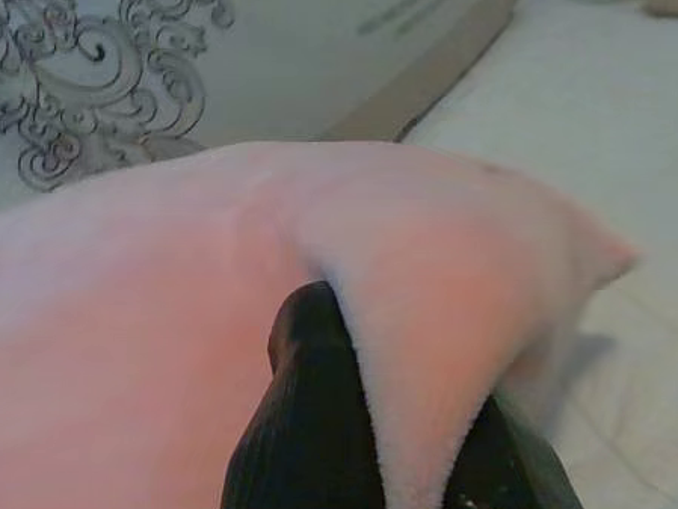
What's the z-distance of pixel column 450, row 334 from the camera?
2.7 inches
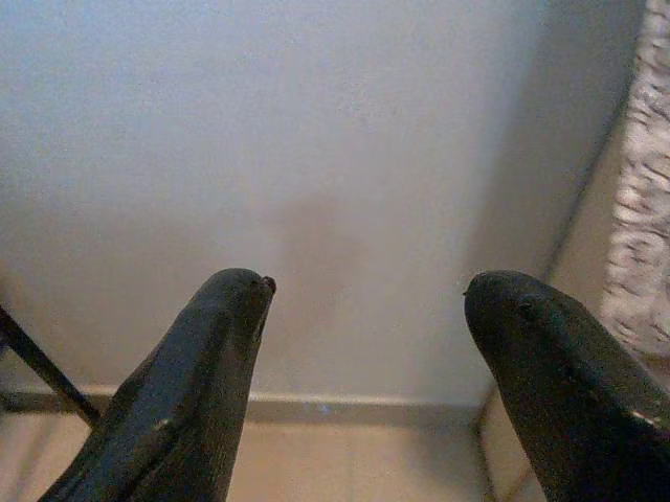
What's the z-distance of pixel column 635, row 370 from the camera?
2.5 inches
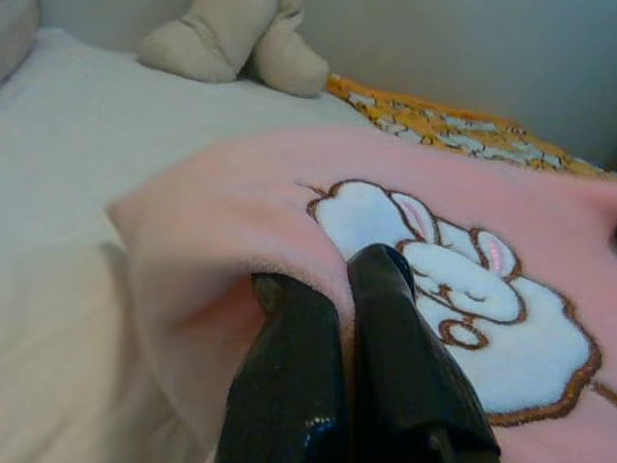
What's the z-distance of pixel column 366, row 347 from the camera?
2.6 inches
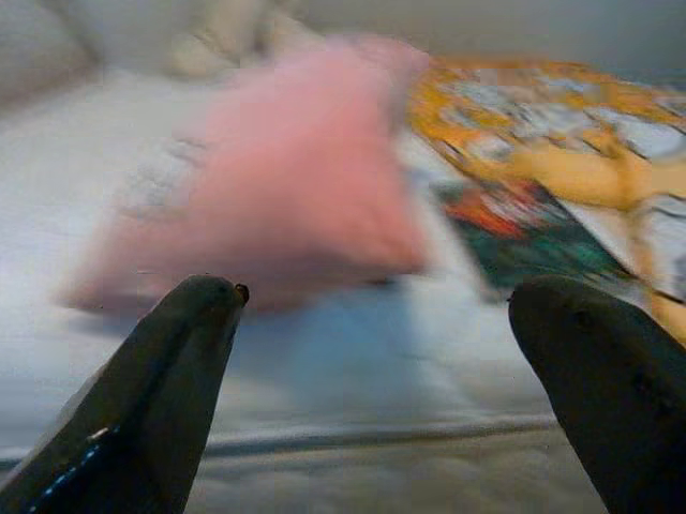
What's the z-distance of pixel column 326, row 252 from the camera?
10.9 inches
